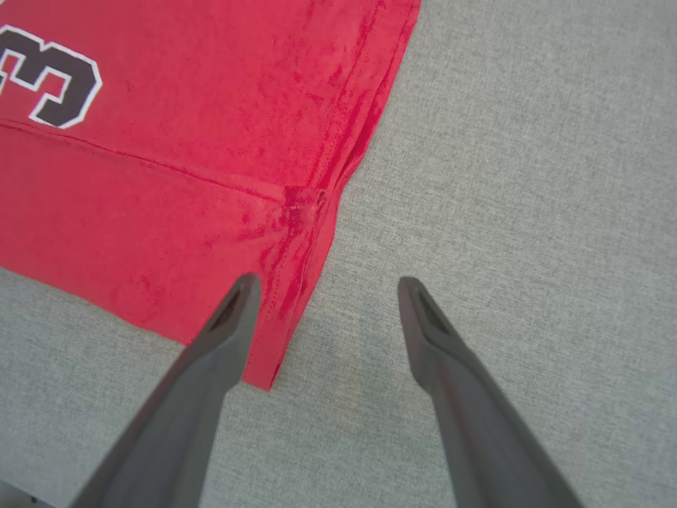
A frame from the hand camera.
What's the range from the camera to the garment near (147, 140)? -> 6.8in, roughly.
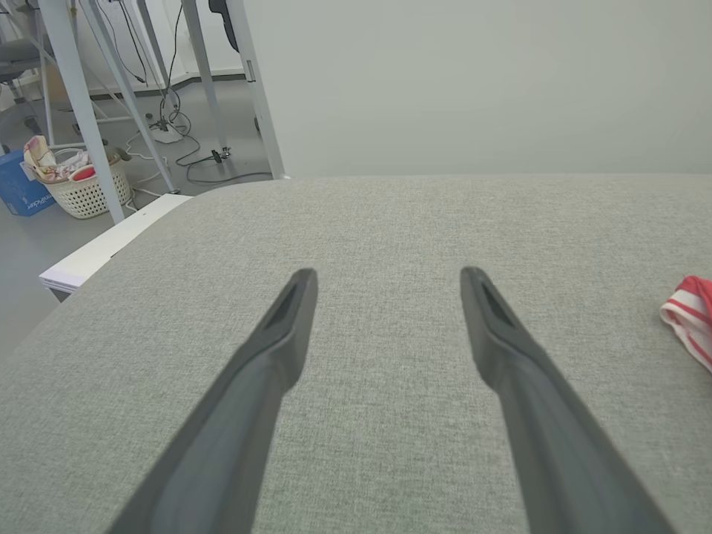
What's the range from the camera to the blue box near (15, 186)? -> 51.1in, roughly.
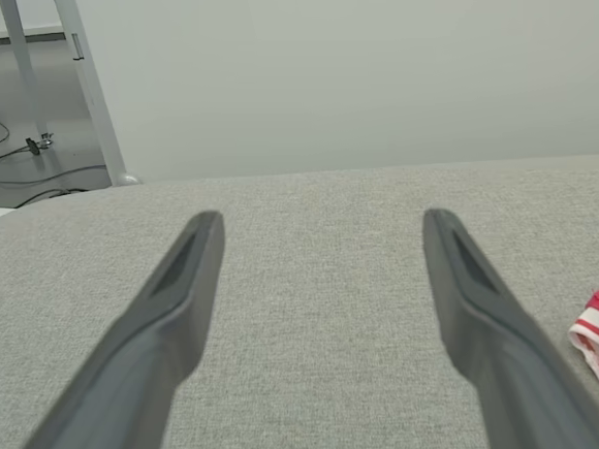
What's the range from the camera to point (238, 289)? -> 12.8in, roughly.
